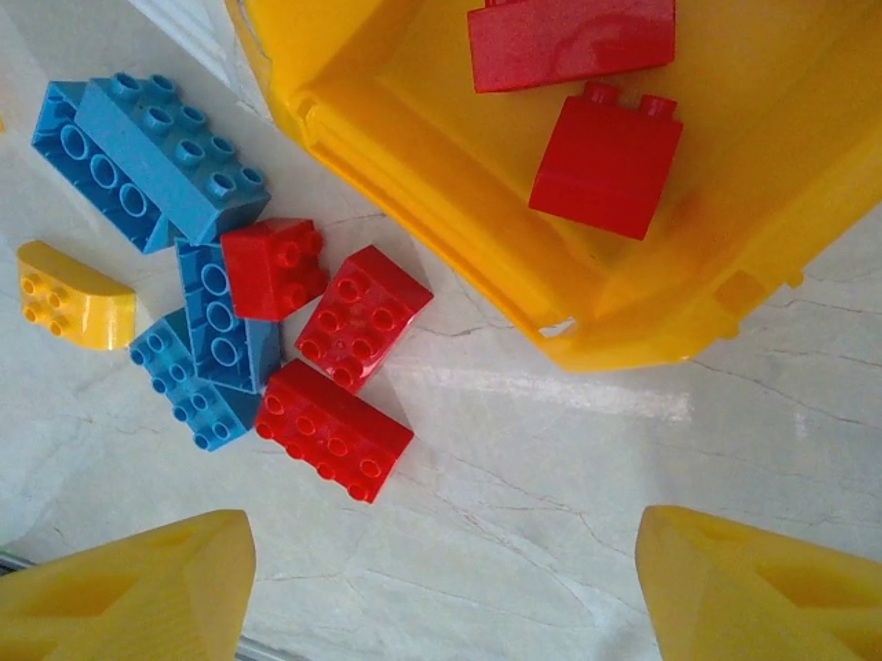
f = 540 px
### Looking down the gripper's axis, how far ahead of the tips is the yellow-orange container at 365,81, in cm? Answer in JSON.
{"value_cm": 11.4}

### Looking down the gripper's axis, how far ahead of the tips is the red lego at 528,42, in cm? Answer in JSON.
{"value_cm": 8.2}

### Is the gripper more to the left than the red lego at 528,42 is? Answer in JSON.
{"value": true}

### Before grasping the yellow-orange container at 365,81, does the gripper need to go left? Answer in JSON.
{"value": true}

